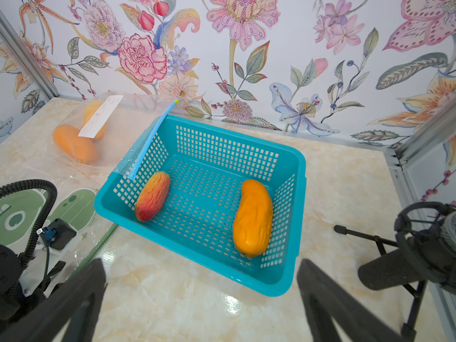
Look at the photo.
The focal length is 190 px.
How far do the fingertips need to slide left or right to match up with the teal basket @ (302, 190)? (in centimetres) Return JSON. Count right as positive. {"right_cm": 17.4}
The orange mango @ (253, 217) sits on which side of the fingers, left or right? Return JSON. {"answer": "right"}
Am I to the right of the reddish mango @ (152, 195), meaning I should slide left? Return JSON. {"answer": true}
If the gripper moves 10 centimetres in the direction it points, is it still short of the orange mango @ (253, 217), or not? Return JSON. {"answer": true}
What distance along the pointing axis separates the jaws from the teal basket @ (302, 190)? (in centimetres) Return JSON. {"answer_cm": 22.7}
